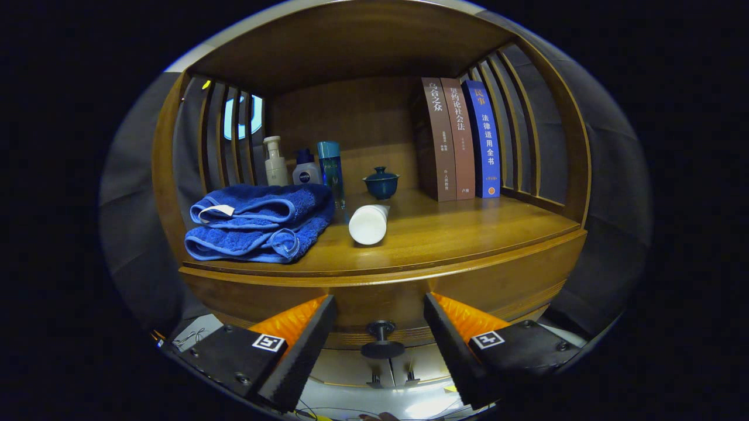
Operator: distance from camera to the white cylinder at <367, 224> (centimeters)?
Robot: The camera is 18.0 centimeters from the white cylinder at <367, 224>.
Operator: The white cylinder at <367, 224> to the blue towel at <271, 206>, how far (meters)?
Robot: They're about 0.107 meters apart.
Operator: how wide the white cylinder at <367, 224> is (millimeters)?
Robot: roughly 36 millimeters
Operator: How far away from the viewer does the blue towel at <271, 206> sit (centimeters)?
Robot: Roughly 18.4 centimeters.
